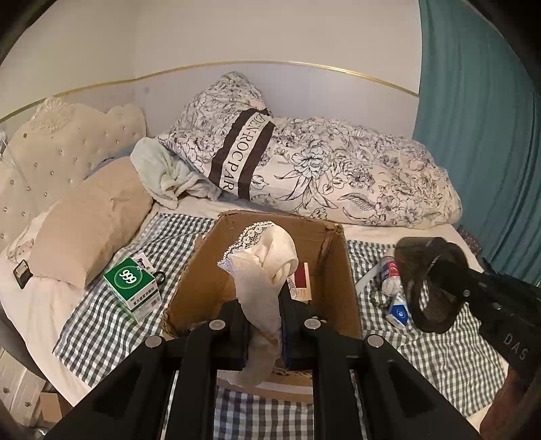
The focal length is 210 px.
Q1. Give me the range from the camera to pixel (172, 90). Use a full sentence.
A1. Pixel (172, 90) is at a depth of 45.1 in.

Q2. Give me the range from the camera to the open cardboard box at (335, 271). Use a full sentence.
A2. The open cardboard box at (335, 271) is at a depth of 13.7 in.

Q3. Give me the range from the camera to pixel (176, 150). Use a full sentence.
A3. Pixel (176, 150) is at a depth of 24.7 in.

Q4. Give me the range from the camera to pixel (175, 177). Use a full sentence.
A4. Pixel (175, 177) is at a depth of 26.1 in.

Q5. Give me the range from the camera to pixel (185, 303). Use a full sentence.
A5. Pixel (185, 303) is at a depth of 10.2 in.

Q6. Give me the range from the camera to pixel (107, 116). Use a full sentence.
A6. Pixel (107, 116) is at a depth of 37.0 in.

